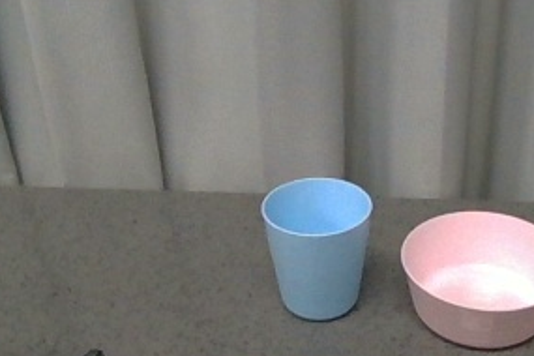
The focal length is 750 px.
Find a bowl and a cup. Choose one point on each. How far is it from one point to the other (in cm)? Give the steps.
Bowl: at (486, 272), depth: about 57.9 cm
Cup: at (315, 216), depth: about 56.2 cm
Offset across the image: about 13.9 cm
Depth offset = 57.9 - 56.2 = 1.7 cm
Distance = sqrt(offset across the image^2 + depth offset^2) = sqrt(13.9^2 + 1.7^2) = 14.0 cm
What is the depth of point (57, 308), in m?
0.560
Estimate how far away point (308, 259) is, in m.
0.504
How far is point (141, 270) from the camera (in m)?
0.600
